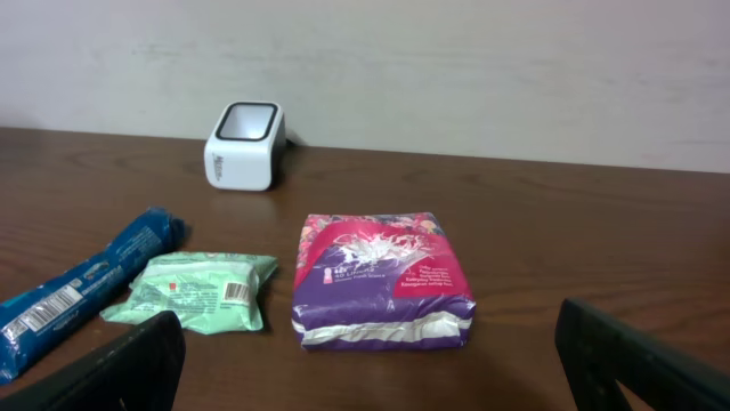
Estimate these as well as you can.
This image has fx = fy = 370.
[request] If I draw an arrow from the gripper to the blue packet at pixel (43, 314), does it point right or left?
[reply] left
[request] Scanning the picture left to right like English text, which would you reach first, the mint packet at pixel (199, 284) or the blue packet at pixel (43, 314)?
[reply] the blue packet
